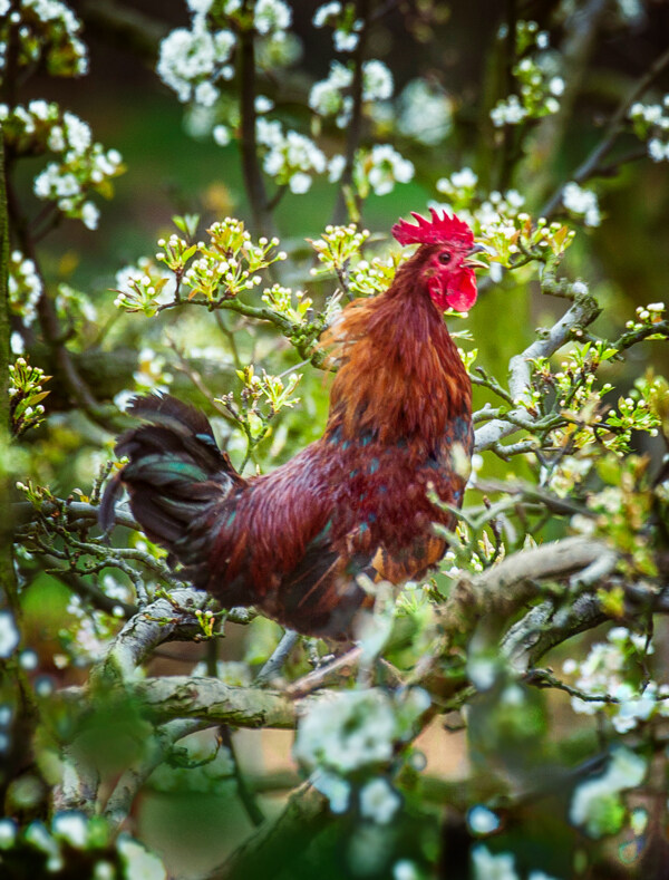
[INFO] the blossom cluster seen at 196,269 estimated length (cm): 15.0
[INFO] measured depth of the blossom cluster seen at 196,269 (cm): 111.7
